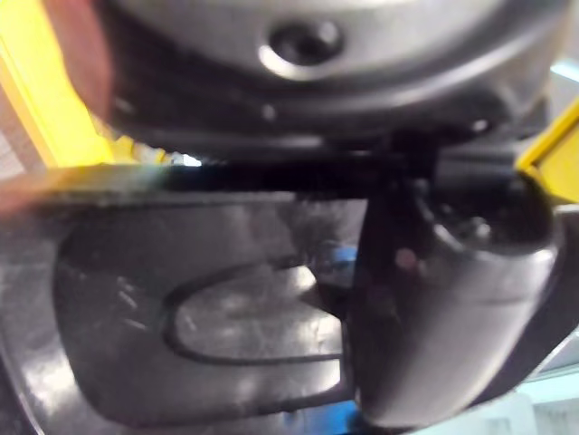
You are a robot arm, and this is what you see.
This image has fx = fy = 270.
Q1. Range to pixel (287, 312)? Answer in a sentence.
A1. It's about 11.7 centimetres away.

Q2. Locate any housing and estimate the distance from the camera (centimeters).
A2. (209, 317), 11.2 centimetres

